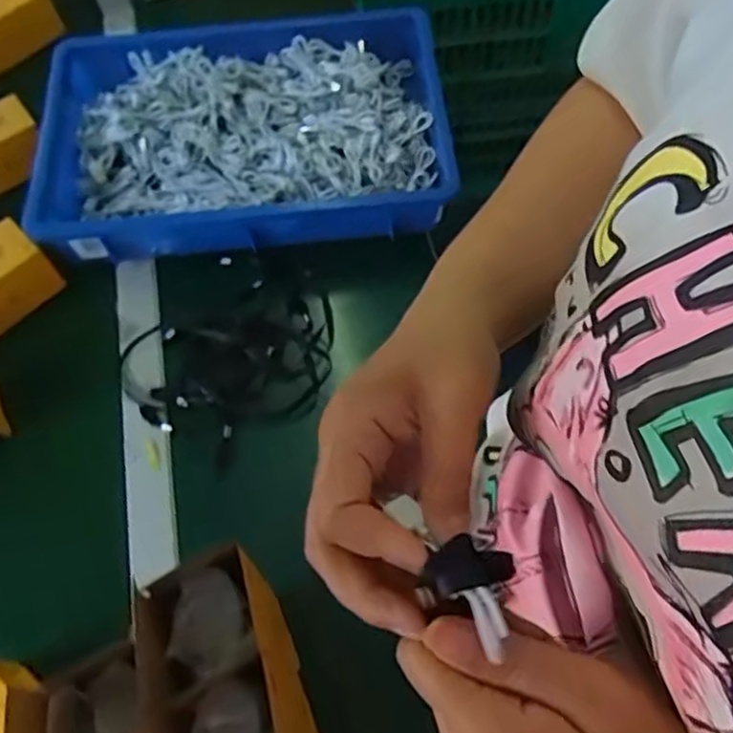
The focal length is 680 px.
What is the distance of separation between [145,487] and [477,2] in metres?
0.743

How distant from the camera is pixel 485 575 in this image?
0.234m

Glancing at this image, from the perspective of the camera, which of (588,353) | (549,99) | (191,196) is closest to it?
(588,353)

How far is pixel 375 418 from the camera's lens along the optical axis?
260mm

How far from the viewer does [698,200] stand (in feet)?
0.608

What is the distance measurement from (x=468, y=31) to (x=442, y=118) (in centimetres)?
30.0

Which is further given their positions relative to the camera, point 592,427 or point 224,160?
point 224,160

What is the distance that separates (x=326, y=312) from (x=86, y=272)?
0.892 ft

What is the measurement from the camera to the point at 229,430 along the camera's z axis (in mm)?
643

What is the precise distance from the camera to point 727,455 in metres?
0.174

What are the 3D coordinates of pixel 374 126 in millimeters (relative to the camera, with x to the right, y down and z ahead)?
(8, -257, 726)

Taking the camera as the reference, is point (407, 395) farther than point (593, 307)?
Yes

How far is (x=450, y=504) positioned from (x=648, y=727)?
99mm

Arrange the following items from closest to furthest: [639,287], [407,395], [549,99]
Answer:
[639,287]
[407,395]
[549,99]

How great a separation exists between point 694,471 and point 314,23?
744 mm

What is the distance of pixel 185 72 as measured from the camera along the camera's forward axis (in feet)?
2.499

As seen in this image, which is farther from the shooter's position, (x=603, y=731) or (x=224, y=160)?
(x=224, y=160)

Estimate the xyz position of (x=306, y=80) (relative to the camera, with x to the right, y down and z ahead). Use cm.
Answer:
(-6.9, -33.0, 78.2)

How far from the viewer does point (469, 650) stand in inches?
9.32

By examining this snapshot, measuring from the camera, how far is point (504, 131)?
43.88 inches

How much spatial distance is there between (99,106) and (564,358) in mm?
720

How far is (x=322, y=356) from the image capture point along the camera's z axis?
2.276 feet

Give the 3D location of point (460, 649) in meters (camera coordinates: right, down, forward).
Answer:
(0.033, 0.098, 0.236)
